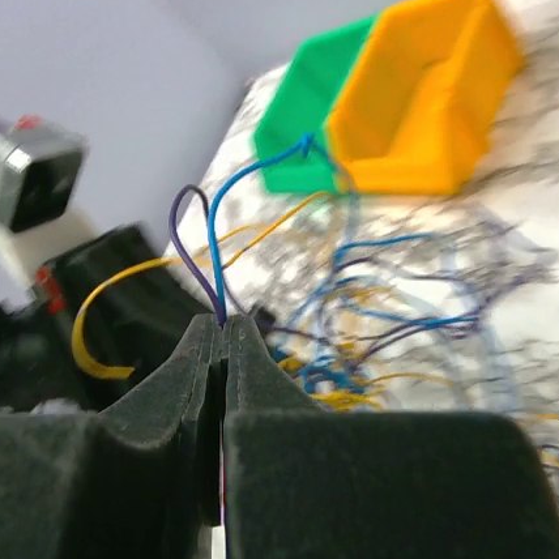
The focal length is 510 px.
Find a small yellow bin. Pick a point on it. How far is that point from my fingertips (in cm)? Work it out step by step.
Where the fingertips would meet: at (226, 328), depth ≈ 14.9 cm
Small yellow bin: at (408, 123), depth ≈ 50.9 cm
Ahead = object depth - fingertip depth = 50.9 - 14.9 = 36.0 cm
Right of the fingertips ≈ 16.6 cm
Down from the fingertips ≈ -15.6 cm
Straight-line distance = √(ahead² + right² + down²) = √(36.0² + 16.6² + (-15.6)²) = 42.6 cm
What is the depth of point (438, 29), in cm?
47.7
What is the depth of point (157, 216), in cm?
82.9
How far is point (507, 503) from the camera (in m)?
0.03
